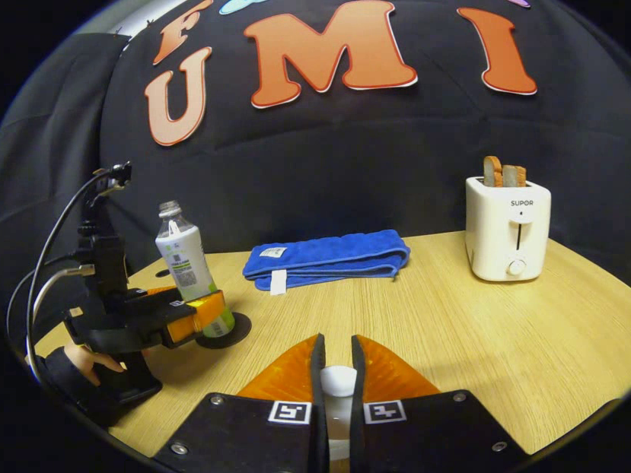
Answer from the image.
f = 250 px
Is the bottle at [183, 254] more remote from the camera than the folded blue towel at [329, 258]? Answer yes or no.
no
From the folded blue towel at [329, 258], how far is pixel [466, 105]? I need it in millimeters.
I'd say 487 mm.
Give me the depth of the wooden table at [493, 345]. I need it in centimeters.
The wooden table at [493, 345] sits about 19.1 cm away.
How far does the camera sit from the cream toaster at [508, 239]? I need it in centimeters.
It's about 27.2 cm away.
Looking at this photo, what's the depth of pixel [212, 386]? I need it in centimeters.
About 20.9 cm from the camera.
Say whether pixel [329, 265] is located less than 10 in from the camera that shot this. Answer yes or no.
no
